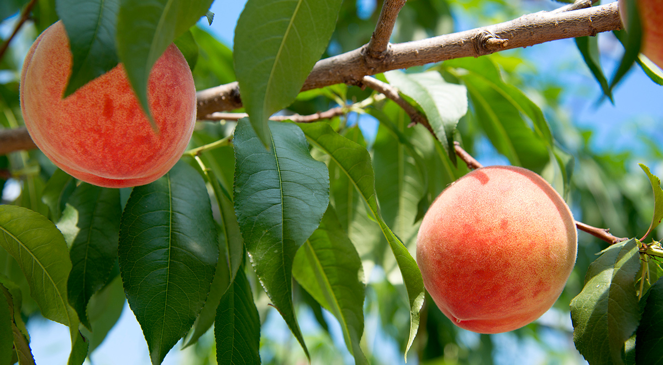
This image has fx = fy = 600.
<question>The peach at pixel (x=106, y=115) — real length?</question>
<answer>67 mm</answer>
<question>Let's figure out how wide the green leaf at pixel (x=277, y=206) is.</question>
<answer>37 mm</answer>
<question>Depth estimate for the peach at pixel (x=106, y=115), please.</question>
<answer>226 mm</answer>
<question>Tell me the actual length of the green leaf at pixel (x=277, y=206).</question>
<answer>95 mm</answer>
